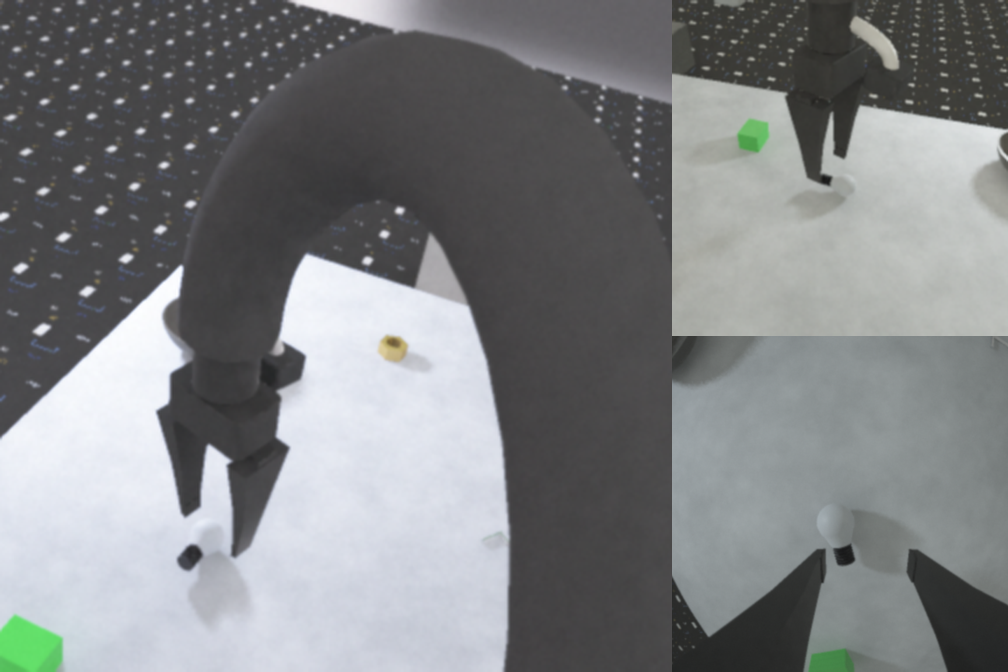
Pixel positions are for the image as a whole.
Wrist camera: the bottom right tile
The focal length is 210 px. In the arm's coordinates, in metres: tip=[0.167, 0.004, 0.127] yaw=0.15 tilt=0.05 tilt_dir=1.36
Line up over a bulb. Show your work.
Bulb: pixel (838, 531)
Where the gripper would land: (862, 537)
Offset right in the image ≈ -0.020 m
Offset up in the image ≈ 0.013 m
Image right, in the arm's axes = (cos(yaw), sin(yaw)) = (cos(0.15), sin(0.15)) = (0.989, 0.149)
Image up, in the arm's axes = (-sin(yaw), cos(yaw)) = (-0.149, 0.989)
Move = offset right × image right + offset up × image up = -0.020 × (0.989, 0.149) + 0.013 × (-0.149, 0.989) = (-0.022, 0.010) m
New position = tip + move = (0.167, 0.004) + (-0.022, 0.010) = (0.145, 0.014) m
Length of the move = √((-0.022)² + 0.010²) = 0.024 m
Lined up before the move (within 0.02 m)? 0.024 ≥ 0.02, so no
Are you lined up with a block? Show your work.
Block: pixel (832, 662)
Where the gripper would land: (862, 537)
Offset right in the image ≈ -0.030 m
Offset up in the image ≈ -0.142 m
Image right, in the arm's axes = (cos(yaw), sin(yaw)) = (cos(0.15), sin(0.15)) = (0.989, 0.149)
Image up, in the arm's axes = (-sin(yaw), cos(yaw)) = (-0.149, 0.989)
Move = offset right × image right + offset up × image up = -0.030 × (0.989, 0.149) + (-0.142) × (-0.149, 0.989) = (-0.009, -0.145) m
New position = tip + move = (0.167, 0.004) + (-0.009, -0.145) = (0.158, -0.141) m
Length of the move = √((-0.009)² + (-0.145)²) = 0.145 m
Lined up (within 0.02 m)? 0.145 ≥ 0.02, so no
